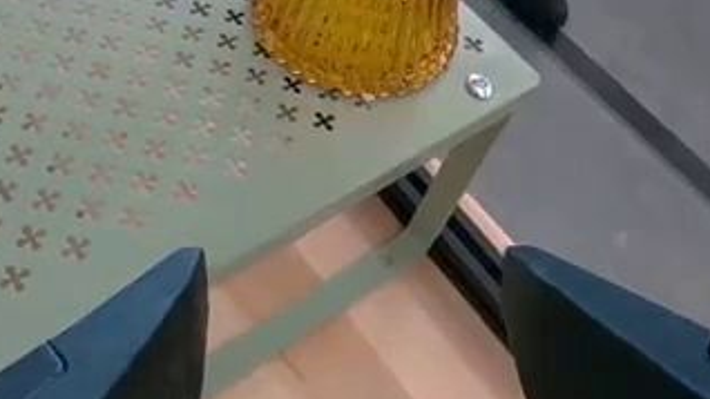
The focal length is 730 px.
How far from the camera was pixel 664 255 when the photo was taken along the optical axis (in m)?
1.483

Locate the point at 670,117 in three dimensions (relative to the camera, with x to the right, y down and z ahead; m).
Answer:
(0.711, -0.189, 1.688)

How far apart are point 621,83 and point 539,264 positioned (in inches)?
68.39

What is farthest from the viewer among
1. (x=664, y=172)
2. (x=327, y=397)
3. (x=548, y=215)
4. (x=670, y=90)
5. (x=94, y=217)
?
(x=670, y=90)

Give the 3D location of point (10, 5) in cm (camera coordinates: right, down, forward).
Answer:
(-10.7, -6.0, 21.5)

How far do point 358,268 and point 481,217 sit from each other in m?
0.066

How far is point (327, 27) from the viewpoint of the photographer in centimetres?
21.4

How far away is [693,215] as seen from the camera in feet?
5.101

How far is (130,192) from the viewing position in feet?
0.631

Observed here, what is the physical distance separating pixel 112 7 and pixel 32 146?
0.187 feet

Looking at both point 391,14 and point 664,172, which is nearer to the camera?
point 391,14

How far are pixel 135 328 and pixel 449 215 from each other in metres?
0.270

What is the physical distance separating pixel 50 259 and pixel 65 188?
21mm

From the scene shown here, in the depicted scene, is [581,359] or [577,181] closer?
[581,359]

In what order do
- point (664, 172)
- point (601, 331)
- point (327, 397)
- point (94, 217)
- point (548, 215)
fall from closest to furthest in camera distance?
point (601, 331), point (94, 217), point (327, 397), point (548, 215), point (664, 172)

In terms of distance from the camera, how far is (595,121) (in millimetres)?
1629

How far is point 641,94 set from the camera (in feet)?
5.598

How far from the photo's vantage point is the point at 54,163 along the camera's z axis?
0.628ft

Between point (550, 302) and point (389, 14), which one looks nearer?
point (550, 302)

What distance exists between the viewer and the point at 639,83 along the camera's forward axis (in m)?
1.723

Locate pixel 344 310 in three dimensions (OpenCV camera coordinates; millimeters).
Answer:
(-5, 51, 338)

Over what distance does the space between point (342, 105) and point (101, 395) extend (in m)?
0.167

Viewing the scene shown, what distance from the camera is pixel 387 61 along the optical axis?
8.68 inches
